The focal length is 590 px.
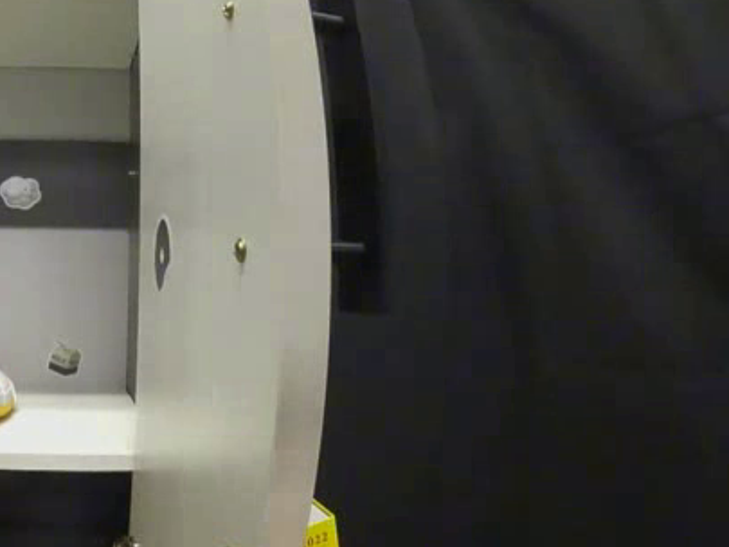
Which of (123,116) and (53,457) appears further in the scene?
(123,116)

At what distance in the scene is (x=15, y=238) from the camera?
56.4cm

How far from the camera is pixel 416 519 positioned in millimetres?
990

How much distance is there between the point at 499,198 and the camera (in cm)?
101.1

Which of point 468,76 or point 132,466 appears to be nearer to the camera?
point 132,466

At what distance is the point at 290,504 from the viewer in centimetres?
16.3

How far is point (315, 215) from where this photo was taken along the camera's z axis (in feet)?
0.554

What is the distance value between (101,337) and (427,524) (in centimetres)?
72.7

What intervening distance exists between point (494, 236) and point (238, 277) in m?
0.870

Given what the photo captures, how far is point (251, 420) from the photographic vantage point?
176 mm

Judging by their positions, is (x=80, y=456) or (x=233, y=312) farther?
(x=80, y=456)

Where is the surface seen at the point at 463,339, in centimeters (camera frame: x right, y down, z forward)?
(18.6, 12.5, 102.8)

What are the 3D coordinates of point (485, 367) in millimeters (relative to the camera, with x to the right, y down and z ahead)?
(224, 175, 993)

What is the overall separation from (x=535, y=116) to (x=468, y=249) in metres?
0.295

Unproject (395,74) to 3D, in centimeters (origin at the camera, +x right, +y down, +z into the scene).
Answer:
(9.2, -41.9, 106.8)

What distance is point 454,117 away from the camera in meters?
1.078

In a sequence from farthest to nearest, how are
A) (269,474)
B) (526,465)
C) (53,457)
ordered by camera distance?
(526,465)
(53,457)
(269,474)

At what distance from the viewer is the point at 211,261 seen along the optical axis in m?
0.222

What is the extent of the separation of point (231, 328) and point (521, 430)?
0.846 m

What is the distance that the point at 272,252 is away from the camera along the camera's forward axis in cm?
16.7

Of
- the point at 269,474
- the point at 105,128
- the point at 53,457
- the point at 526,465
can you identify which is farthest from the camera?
the point at 526,465

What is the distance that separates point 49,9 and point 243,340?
0.482 m

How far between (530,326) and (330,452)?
40.6 centimetres
